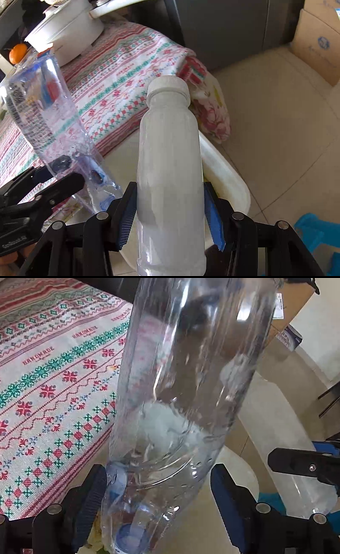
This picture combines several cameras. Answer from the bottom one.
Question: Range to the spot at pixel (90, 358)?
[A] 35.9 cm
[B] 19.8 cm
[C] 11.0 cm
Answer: B

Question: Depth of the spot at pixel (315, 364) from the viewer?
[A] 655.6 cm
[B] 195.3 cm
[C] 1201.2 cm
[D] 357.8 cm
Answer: B

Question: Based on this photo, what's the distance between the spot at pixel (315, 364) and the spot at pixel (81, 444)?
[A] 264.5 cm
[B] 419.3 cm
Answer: A

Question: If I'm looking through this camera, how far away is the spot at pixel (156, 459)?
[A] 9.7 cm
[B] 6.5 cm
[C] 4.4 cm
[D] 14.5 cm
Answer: A

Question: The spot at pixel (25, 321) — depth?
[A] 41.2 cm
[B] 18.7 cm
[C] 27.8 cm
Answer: B

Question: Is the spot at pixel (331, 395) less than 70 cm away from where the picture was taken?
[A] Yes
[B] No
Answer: B

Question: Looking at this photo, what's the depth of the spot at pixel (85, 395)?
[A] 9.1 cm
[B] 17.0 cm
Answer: B

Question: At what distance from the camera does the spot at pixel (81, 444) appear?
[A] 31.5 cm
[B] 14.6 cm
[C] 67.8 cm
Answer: B

